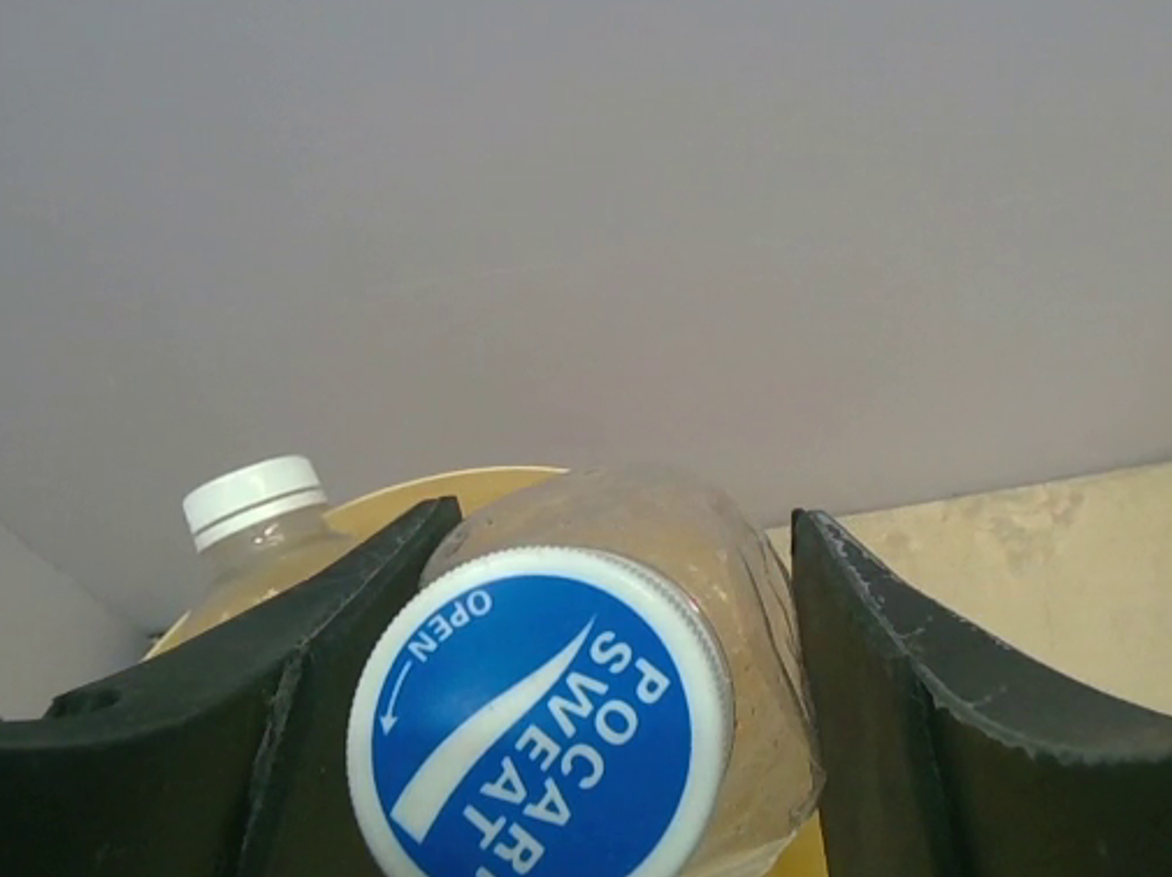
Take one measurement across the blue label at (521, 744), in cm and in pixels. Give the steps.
Real size ~ 3.0 cm
Edge pixels: (372, 744), (690, 744)
Size in pixels = 690 - 372 = 318 px
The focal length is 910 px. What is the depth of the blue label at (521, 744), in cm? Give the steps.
Depth = focal length * real size / size in pixels = 910 * 3.0 / 318 = 8.6 cm
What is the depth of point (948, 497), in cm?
58.6
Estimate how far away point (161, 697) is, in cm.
7.4
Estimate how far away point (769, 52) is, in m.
0.34
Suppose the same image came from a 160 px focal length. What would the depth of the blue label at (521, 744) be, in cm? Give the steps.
Depth = focal length * real size / size in pixels = 160 * 3.0 / 318 = 1.5 cm
